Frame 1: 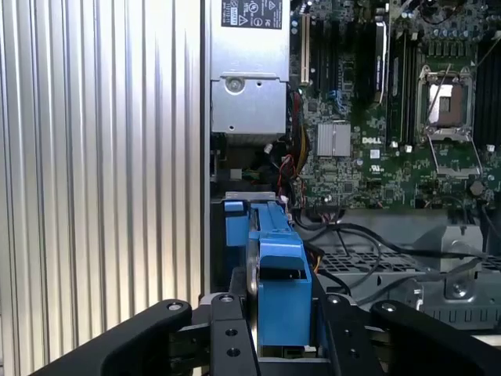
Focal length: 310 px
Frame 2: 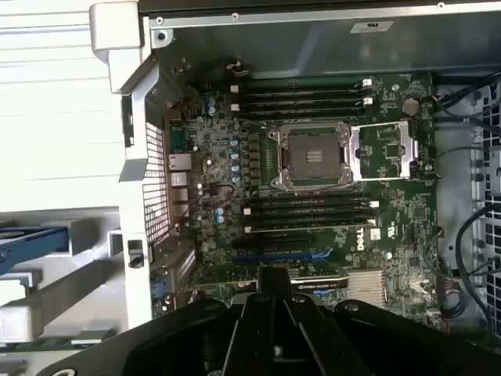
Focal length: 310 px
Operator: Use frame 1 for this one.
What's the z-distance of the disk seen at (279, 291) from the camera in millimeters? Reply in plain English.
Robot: Somewhere near 124 millimeters.
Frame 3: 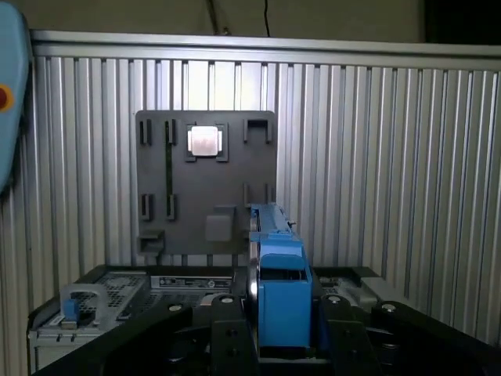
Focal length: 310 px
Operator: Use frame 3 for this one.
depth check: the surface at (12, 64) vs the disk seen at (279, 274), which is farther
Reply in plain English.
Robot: The surface at (12, 64), I'd say.
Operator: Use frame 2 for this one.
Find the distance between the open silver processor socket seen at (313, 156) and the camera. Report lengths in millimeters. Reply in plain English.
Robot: It's about 355 millimeters away.
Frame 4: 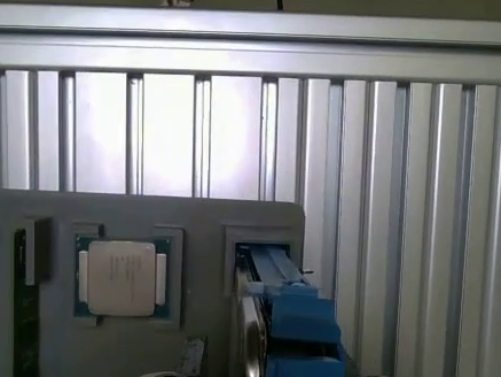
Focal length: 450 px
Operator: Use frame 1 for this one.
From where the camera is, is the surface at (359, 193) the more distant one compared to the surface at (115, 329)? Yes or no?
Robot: yes
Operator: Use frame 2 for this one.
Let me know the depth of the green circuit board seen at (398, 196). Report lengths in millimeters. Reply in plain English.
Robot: 359 millimeters, roughly.
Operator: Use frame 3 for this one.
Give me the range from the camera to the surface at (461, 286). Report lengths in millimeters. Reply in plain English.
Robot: 499 millimeters, roughly.
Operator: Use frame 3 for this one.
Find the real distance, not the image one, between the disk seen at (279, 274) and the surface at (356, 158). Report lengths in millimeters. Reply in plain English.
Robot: About 383 millimeters.
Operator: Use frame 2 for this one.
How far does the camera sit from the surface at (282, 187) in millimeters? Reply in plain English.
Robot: It's roughly 356 millimeters from the lens.
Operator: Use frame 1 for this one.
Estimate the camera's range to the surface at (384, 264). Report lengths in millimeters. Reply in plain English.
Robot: Depth: 375 millimeters.
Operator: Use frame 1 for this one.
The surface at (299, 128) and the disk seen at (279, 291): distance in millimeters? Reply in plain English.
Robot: It comes to 247 millimeters.
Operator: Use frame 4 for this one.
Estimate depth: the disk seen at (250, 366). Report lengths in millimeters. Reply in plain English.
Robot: Estimated at 124 millimeters.
